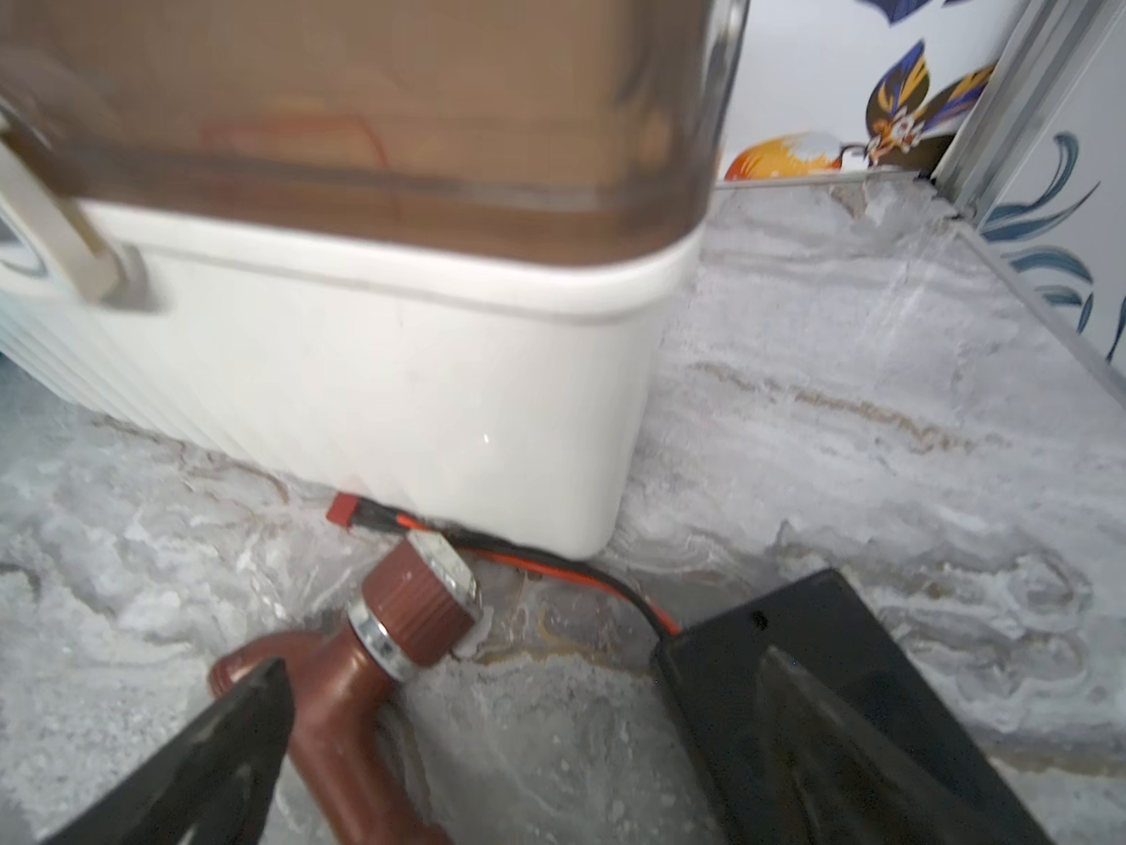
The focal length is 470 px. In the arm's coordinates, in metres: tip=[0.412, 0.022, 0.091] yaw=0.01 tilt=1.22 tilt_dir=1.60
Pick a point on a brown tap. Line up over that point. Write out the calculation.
Brown tap: pixel (416, 611)
Going straight down, the gripper lands at: (545, 759)
Offset right in the picture ≈ -0.039 m
Offset up in the picture ≈ 0.030 m
Picture right, in the arm's axes = (cos(yaw), sin(yaw)) = (cos(0.01), sin(0.01)) = (1.000, 0.010)
Picture up, in the arm's axes = (-sin(yaw), cos(yaw)) = (-0.010, 1.000)
Move = offset right * picture right + offset up * picture up = -0.039 * (1.000, 0.010) + 0.030 * (-0.010, 1.000) = (-0.039, 0.030) m
New position = tip + move = (0.412, 0.022) + (-0.039, 0.030) = (0.373, 0.052) m
Length of the move = sqrt((-0.039)^2 + 0.030^2) = 0.049 m
Lined up to begin with (within 0.02 m)? 0.049 >= 0.02, so no
